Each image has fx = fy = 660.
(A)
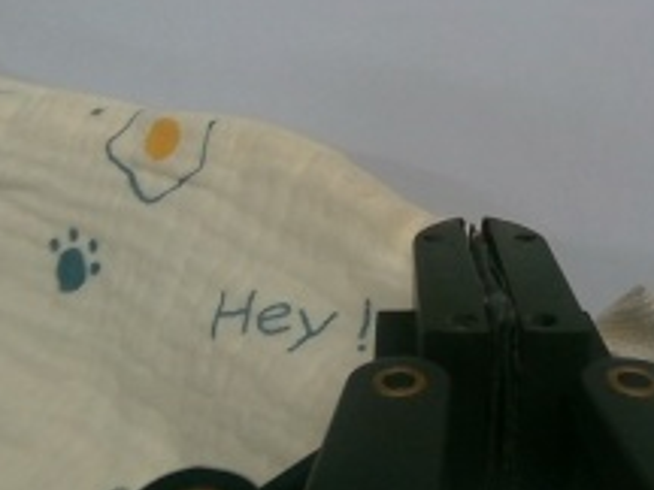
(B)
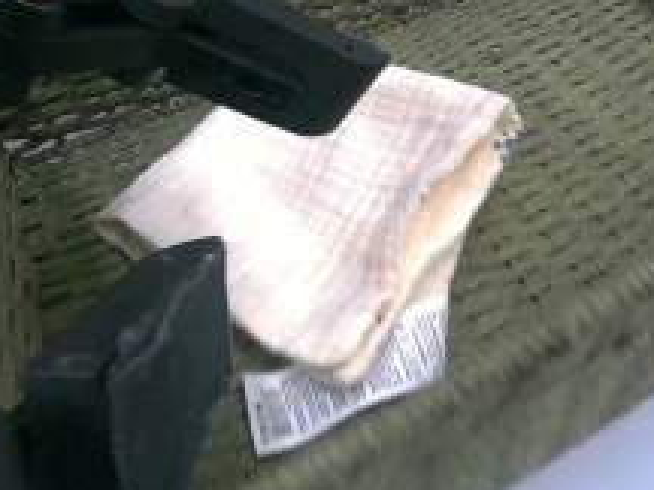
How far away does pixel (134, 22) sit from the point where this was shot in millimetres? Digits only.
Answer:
128
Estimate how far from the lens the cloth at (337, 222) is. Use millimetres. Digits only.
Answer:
279
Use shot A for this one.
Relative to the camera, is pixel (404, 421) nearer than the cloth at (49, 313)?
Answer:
Yep
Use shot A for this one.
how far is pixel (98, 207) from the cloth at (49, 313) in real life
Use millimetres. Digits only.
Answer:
30
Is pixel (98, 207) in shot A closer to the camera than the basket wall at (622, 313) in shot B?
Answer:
Nope
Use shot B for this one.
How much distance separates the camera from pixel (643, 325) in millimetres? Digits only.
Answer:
152
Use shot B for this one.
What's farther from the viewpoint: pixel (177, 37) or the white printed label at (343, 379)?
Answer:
white printed label at (343, 379)
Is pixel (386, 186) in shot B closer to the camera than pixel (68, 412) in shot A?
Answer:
Nope
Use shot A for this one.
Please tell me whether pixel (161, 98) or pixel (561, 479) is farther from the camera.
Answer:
pixel (161, 98)
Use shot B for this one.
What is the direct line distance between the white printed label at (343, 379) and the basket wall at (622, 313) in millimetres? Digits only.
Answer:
117
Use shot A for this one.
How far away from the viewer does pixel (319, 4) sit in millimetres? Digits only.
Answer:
226
